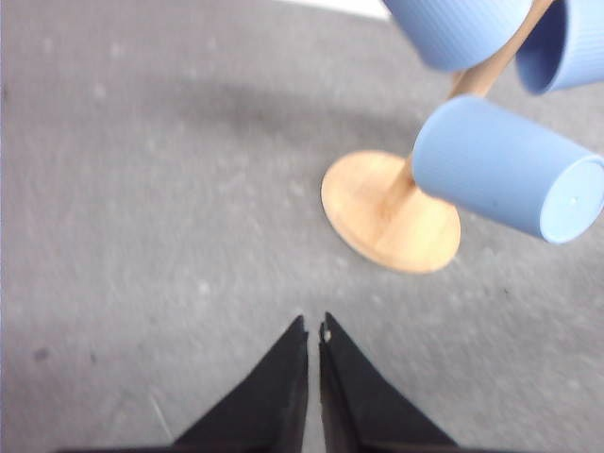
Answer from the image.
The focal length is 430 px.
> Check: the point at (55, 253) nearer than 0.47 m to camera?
yes
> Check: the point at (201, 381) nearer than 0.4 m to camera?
yes
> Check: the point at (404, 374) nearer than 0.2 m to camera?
no
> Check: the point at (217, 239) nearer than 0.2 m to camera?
no
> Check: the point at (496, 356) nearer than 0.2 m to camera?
no
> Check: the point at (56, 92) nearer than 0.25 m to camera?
no
